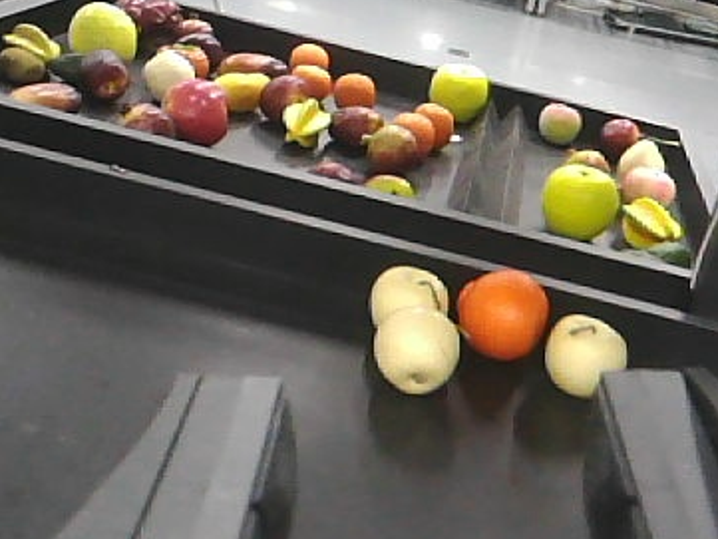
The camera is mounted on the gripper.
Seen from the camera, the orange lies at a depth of 99 cm.
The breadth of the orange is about 9 cm.
